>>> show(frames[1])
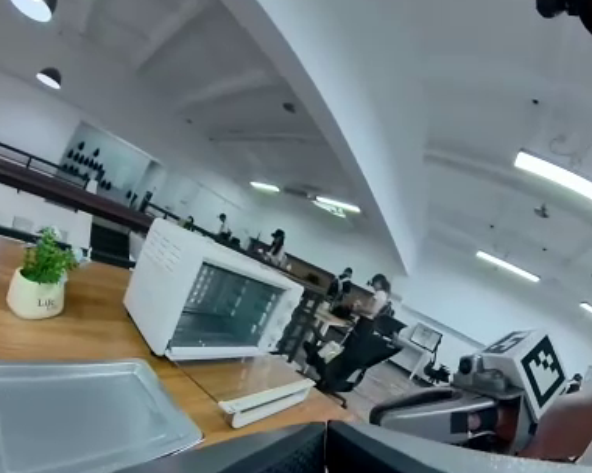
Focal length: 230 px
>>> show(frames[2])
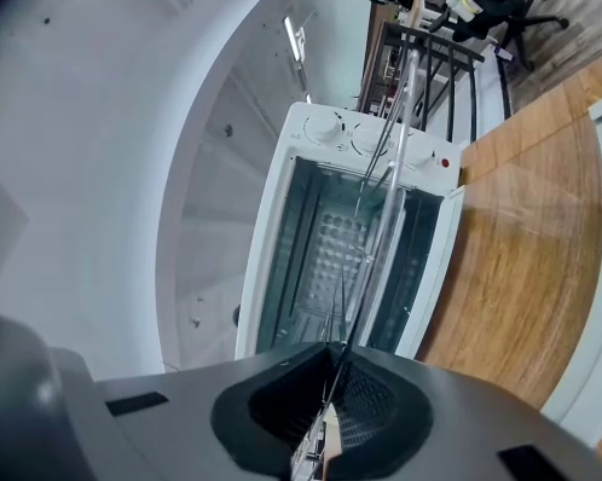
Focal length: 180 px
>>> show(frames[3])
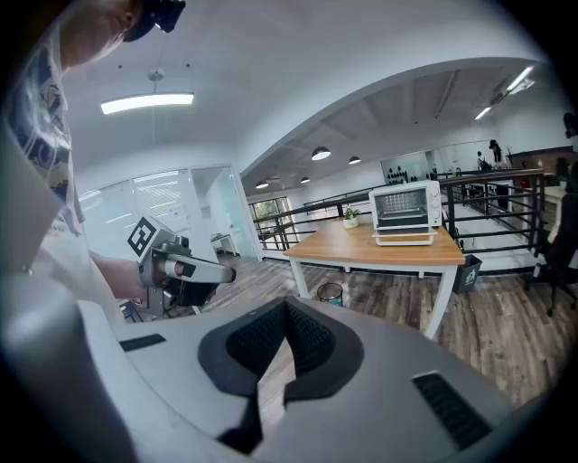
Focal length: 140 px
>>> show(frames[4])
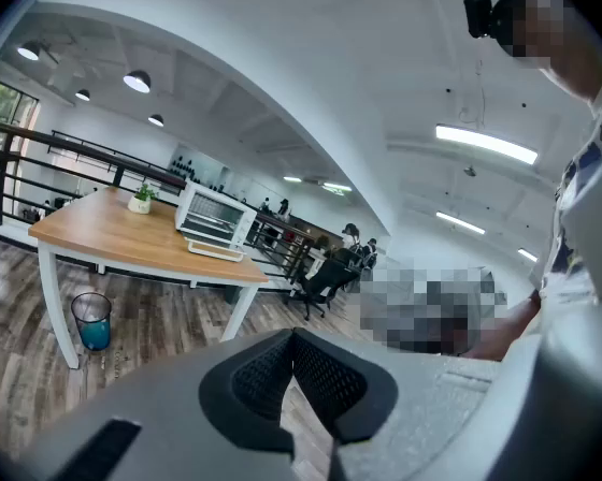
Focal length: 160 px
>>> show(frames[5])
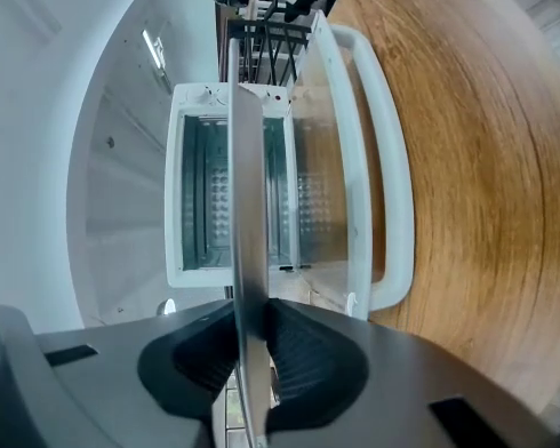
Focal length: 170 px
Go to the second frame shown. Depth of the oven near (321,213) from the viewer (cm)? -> 47cm
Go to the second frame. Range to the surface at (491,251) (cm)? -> 13cm
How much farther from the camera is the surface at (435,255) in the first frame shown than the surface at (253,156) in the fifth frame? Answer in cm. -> 482cm
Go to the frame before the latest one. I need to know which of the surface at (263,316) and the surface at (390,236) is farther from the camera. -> The surface at (390,236)
